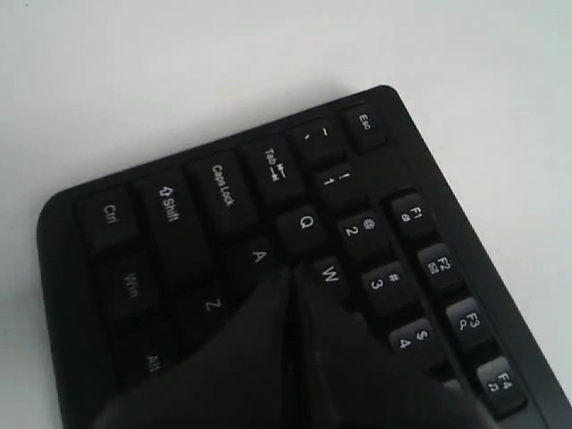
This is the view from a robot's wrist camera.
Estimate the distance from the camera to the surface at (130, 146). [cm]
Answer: About 17.3 cm
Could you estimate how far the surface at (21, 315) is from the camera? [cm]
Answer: About 14.8 cm
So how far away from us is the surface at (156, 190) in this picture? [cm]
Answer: About 15.0 cm
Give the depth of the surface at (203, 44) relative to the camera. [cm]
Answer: About 19.2 cm
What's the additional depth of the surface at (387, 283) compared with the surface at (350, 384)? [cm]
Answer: About 8.3 cm
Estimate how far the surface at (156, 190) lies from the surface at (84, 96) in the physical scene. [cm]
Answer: About 6.1 cm
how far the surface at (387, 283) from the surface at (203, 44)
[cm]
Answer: About 12.7 cm
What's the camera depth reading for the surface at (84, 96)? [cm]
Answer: About 17.9 cm
